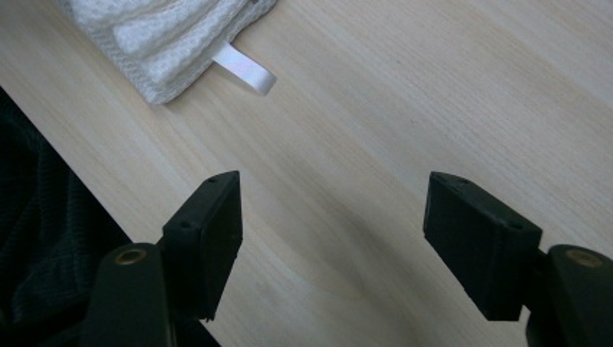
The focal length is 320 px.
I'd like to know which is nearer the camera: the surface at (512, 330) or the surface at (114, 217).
the surface at (512, 330)
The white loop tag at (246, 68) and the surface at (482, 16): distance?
approximately 10.8 cm
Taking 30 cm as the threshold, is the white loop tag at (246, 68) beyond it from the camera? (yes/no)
no
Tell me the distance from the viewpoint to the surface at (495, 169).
approximately 13.1 cm
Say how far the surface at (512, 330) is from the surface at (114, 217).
approximately 18.4 cm
